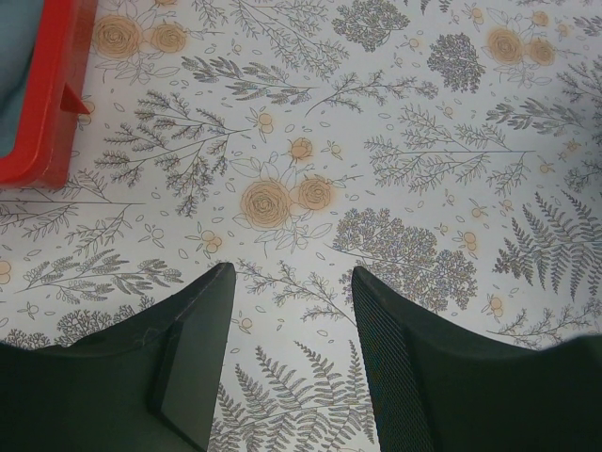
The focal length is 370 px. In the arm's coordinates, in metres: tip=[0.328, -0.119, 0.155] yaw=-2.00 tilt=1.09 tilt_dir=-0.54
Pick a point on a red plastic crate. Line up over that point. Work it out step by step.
Red plastic crate: pixel (39, 159)
Spot straight below the gripper: (256, 289)
Offset right in the image ≈ -0.127 m
Offset up in the image ≈ 0.064 m
Image right, in the arm's axes = (cos(yaw), sin(yaw)) = (cos(-2.00), sin(-2.00)) = (-0.416, -0.909)
Image up, in the arm's axes = (-sin(yaw), cos(yaw)) = (0.909, -0.416)
Move = offset right × image right + offset up × image up = -0.127 × (-0.416, -0.909) + 0.064 × (0.909, -0.416) = (0.111, 0.089) m
Target = tip + move = (0.328, -0.119) + (0.111, 0.089) = (0.439, -0.030) m
Distance to move = √(0.111² + 0.089²) = 0.142 m
Lined up already (within 0.02 m)? 0.142 ≥ 0.02, so no
